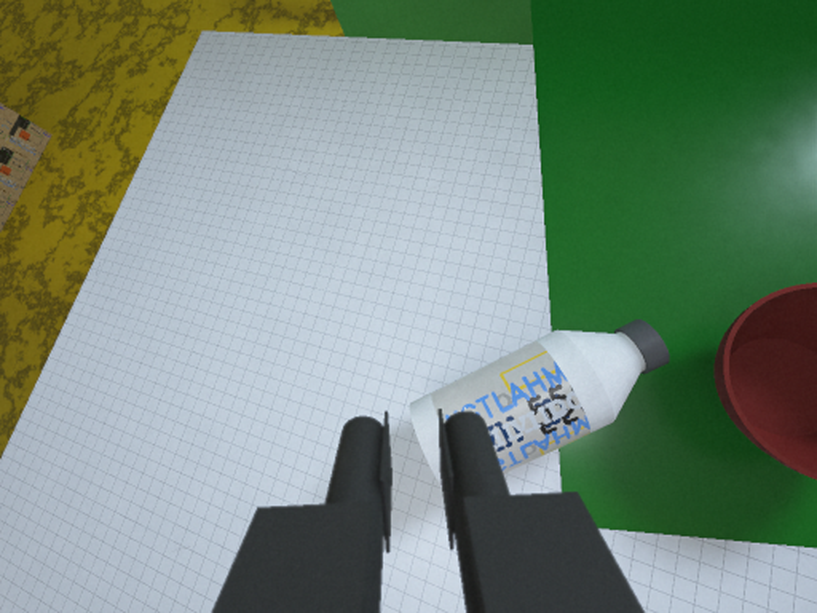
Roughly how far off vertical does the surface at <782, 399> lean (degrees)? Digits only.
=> 90
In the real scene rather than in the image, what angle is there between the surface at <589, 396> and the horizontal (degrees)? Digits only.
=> 22
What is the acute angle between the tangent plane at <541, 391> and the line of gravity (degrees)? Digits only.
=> 87
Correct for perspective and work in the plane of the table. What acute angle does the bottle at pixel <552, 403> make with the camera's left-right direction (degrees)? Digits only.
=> 25
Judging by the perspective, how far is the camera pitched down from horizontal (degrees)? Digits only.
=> 71
